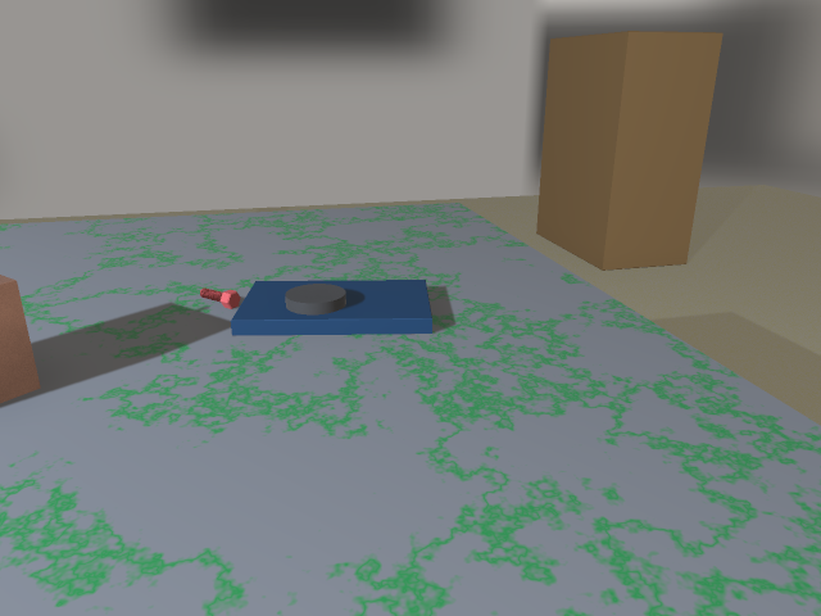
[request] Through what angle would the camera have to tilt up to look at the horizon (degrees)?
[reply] 20
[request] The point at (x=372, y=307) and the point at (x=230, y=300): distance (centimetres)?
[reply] 11.2
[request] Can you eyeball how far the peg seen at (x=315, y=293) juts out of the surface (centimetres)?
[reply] 0.9
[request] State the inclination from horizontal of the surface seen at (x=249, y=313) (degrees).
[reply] 1
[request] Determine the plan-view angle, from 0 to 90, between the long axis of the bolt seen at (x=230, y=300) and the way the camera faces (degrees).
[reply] 59
